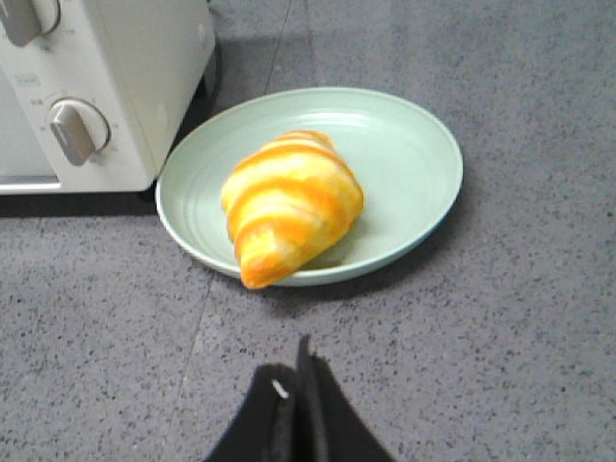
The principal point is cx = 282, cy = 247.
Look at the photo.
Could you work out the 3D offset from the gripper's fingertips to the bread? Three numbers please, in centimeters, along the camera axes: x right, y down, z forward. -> (0.2, -5.6, 19.2)
